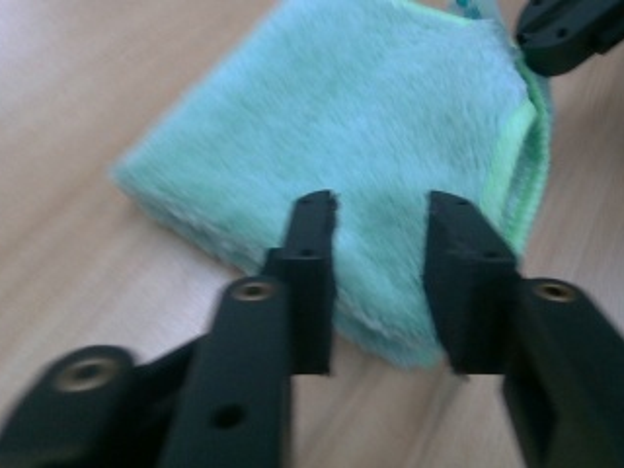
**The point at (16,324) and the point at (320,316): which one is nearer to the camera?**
the point at (320,316)

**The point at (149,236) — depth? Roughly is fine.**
15 cm

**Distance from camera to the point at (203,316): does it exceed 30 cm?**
no

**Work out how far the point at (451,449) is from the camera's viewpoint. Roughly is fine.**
13 cm

